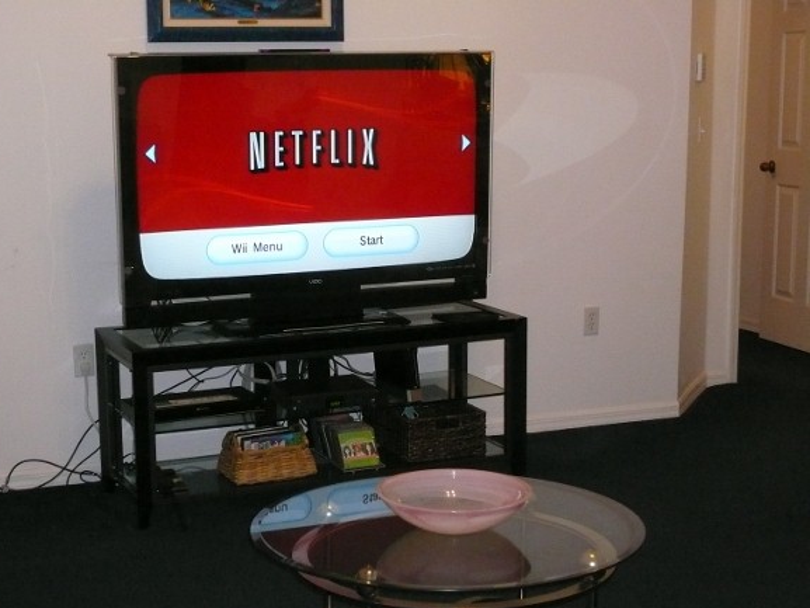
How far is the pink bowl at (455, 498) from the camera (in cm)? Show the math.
Edges: (378, 495), (532, 495)
Actual size ~ 36.2 cm
Size in the image = 532 - 378 = 154 px
Focal length ~ 1500 px
Depth = focal length * actual size / size in the image = 1500 * 36.2 / 154 = 352.6 cm
